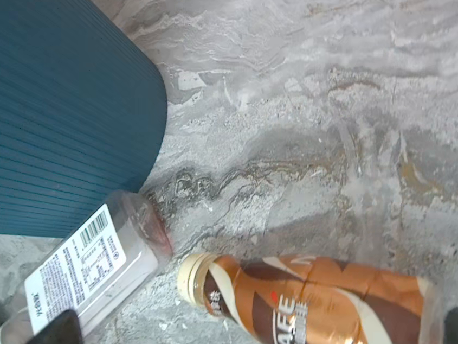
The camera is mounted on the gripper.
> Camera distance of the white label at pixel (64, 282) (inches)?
11.1
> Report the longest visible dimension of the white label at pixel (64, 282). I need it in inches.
3.6
